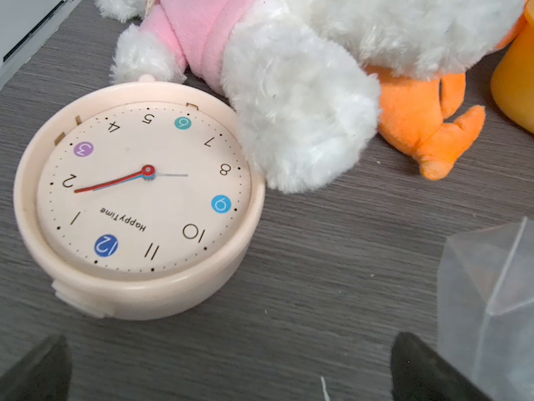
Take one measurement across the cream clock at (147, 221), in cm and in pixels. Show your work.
Physical size ≈ 12.2 cm
Opposite edges: (92, 92), (186, 309)
Size in pixels = √((186 - 92)² + (309 - 92)²) = 236 px
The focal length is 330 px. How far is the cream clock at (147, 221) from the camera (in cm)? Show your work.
Distance from the camera = focal length × physical size / size in pixels = 330 × 12.2 / 236 = 17.1 cm
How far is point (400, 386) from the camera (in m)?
0.09
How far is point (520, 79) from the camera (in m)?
0.25
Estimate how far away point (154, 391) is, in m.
0.14
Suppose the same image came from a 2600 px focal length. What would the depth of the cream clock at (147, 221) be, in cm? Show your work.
Distance from the camera = focal length × physical size / size in pixels = 2600 × 12.2 / 236 = 134.4 cm
